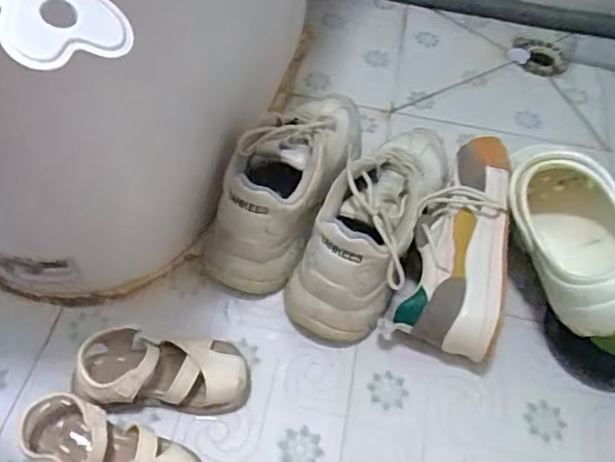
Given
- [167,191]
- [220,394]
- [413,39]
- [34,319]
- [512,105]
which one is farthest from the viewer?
[413,39]

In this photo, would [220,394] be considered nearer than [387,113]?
Yes

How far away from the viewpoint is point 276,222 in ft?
1.993

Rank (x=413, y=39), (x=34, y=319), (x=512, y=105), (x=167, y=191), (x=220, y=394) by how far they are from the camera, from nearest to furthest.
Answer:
(x=220, y=394) < (x=34, y=319) < (x=167, y=191) < (x=512, y=105) < (x=413, y=39)

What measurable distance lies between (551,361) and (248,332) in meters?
0.311

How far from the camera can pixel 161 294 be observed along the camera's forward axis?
0.650m

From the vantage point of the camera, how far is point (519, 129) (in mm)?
853

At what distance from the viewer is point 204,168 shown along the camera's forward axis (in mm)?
706

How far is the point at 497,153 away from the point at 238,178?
28.3cm

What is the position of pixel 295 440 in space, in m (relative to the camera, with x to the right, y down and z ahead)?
(-0.011, 0.190, 0.562)

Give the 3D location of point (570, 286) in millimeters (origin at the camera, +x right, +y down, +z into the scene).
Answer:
(234, 49, 551)

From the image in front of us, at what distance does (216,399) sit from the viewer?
1.830 feet

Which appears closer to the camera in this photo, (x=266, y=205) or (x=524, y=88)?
(x=266, y=205)

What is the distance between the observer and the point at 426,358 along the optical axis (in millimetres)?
620

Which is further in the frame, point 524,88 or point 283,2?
point 283,2

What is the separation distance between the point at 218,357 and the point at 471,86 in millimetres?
568

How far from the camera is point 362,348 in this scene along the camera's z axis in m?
0.623

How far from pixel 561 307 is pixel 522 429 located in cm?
12.4

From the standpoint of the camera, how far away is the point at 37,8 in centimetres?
29.3

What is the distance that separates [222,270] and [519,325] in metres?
0.317

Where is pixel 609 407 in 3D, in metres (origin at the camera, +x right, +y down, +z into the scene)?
(0.294, 0.172, 0.602)

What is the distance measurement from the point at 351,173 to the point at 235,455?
289mm

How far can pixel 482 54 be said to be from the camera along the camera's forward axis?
946mm
